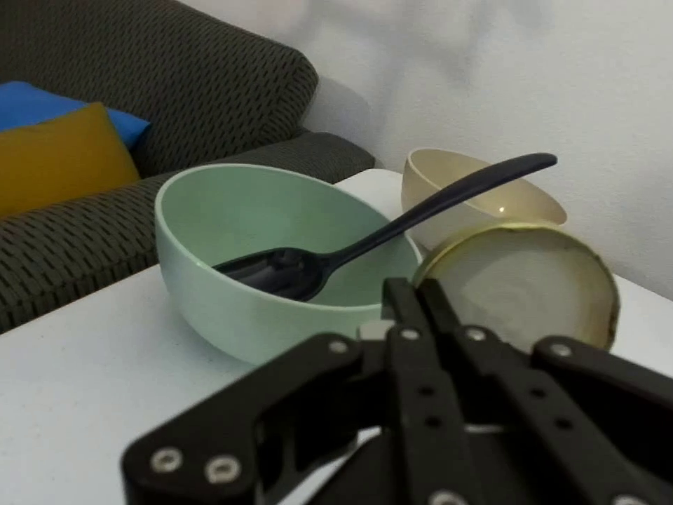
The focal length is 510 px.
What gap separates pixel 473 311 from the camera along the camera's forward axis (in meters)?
0.187

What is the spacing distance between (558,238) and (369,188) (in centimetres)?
38.3

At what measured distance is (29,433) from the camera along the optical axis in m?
0.211

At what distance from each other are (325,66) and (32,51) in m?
0.490

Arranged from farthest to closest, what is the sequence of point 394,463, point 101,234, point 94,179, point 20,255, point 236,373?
point 94,179, point 101,234, point 20,255, point 236,373, point 394,463

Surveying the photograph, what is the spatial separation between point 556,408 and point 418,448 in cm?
3.0

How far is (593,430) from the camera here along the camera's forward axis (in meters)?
0.089

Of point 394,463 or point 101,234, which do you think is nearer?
point 394,463

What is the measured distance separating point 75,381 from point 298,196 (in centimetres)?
17.4

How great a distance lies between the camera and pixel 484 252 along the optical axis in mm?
184

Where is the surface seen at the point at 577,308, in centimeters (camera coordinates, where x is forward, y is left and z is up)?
(18.7, -8.6, -2.0)

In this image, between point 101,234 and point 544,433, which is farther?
point 101,234

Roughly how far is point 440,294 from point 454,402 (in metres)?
0.061

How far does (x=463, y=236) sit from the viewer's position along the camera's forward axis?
0.179m

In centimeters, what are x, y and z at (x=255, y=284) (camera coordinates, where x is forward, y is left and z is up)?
(27.8, 4.4, -1.7)

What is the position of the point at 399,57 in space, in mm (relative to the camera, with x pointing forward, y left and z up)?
(830, -100, 313)

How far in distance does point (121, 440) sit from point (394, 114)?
2.415 ft

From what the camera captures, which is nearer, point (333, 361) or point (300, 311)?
point (333, 361)

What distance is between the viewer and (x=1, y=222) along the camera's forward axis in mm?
409

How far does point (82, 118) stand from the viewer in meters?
0.645

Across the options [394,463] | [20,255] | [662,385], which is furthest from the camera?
[20,255]

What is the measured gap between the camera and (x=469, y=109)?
0.801m

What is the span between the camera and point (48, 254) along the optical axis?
0.391 m
